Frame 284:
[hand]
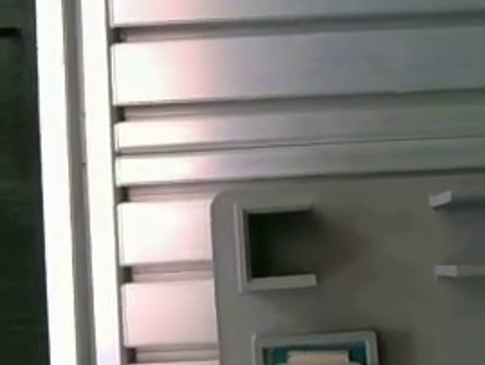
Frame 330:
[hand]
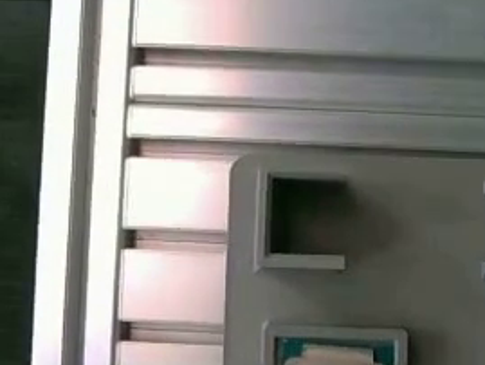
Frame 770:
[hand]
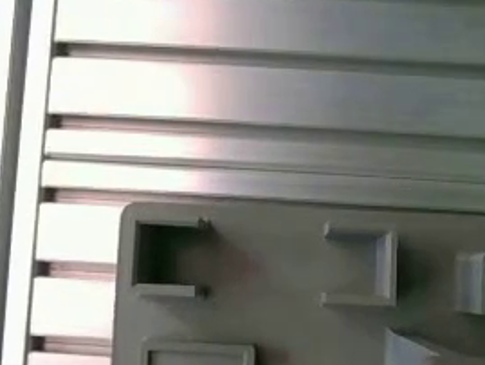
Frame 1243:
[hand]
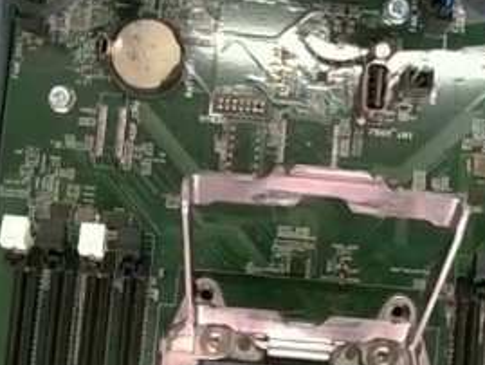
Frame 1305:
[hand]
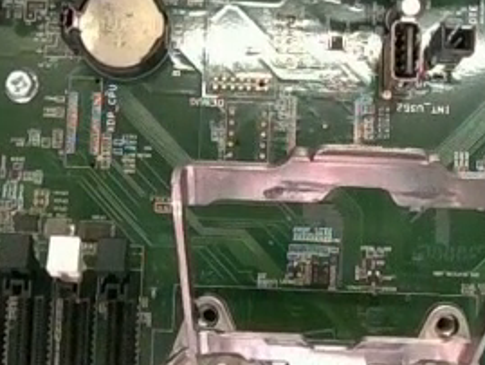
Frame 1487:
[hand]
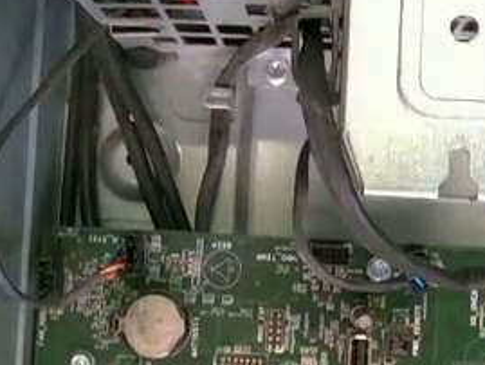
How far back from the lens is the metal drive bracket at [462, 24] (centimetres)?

15.2 centimetres

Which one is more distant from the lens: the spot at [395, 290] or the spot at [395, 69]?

the spot at [395, 290]

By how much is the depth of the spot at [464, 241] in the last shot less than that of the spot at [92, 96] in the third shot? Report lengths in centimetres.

15.9 centimetres

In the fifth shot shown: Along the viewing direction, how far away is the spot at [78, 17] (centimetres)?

16.9 centimetres

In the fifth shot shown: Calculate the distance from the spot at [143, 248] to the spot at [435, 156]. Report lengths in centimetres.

7.3 centimetres

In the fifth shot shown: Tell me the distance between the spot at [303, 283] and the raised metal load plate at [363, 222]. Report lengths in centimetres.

2.0 centimetres

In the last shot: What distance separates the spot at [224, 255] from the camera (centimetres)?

23.1 centimetres

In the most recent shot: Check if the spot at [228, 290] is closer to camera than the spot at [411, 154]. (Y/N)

N

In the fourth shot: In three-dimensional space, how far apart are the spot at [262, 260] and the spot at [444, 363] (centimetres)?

5.9 centimetres

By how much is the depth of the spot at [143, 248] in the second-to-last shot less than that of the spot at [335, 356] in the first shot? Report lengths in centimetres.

15.9 centimetres

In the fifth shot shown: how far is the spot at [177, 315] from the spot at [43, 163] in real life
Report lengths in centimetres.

4.7 centimetres

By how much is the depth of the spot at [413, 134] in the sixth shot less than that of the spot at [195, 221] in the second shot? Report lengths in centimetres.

16.4 centimetres

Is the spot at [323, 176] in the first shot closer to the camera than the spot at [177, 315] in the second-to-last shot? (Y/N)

N

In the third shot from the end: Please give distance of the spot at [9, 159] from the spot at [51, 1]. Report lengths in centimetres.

4.8 centimetres

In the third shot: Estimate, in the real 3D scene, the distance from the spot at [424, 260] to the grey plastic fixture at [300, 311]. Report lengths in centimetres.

7.0 centimetres

